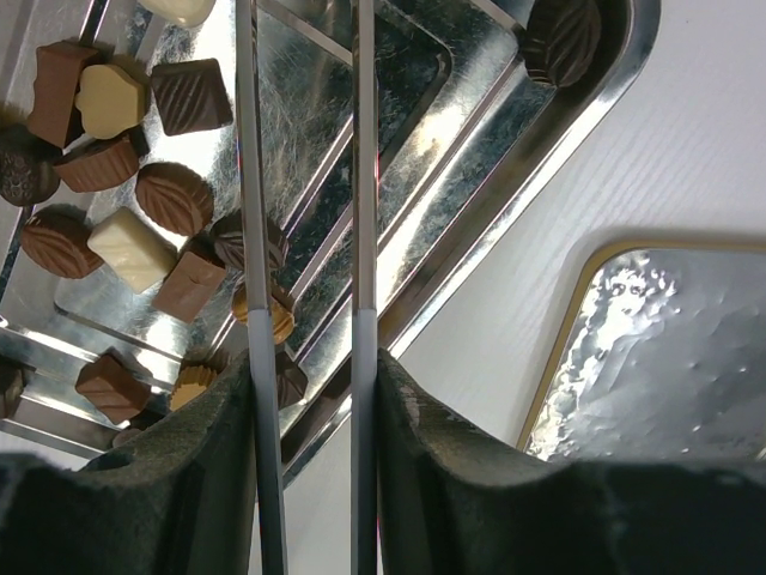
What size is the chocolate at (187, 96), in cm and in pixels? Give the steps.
Physical size ≈ 2.7 cm
Opposite edges: (157, 104), (224, 87)
Size in the image = √((224 - 157)² + (104 - 87)²) = 69 px
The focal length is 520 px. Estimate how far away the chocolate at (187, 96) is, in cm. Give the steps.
Distance = focal length · physical size / size in the image = 520 · 2.7 / 69 = 20.3 cm
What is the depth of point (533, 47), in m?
0.205
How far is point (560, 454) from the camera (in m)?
0.335
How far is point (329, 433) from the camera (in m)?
0.308
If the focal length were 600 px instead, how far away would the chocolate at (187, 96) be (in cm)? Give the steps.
Distance = focal length · physical size / size in the image = 600 · 2.7 / 69 = 23.5 cm
